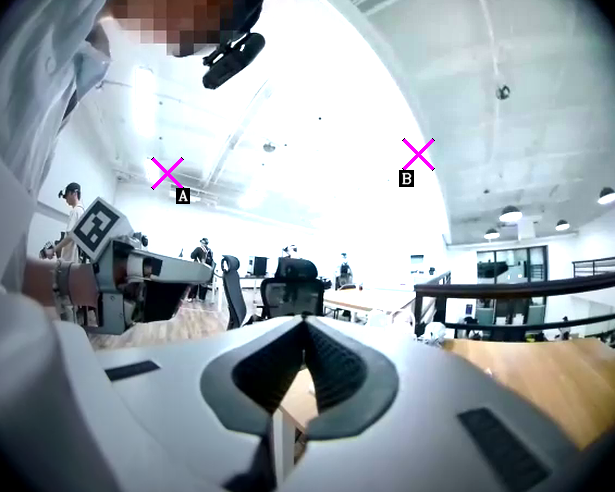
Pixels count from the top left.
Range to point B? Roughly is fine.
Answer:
1.3 meters
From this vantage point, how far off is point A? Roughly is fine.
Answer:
3.6 meters
